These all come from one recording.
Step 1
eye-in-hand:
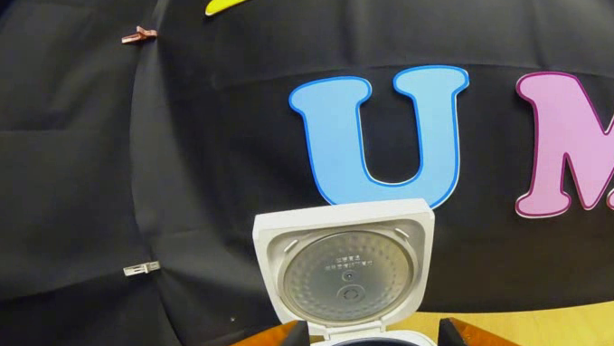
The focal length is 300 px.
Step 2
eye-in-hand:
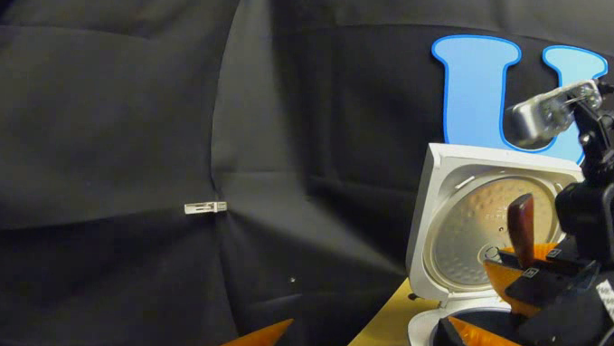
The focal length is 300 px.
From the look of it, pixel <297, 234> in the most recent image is 0.711 m from the camera.
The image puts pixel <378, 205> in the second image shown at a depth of 0.622 m.
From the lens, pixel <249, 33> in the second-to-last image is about 0.585 m away.
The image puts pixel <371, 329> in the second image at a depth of 0.494 m.
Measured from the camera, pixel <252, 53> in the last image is 0.653 m away.
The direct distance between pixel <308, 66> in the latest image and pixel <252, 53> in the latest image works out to 0.155 m.
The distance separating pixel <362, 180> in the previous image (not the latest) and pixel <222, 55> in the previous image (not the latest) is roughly 0.466 m.
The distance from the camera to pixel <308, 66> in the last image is 0.621 m.
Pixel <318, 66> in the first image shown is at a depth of 0.528 m.
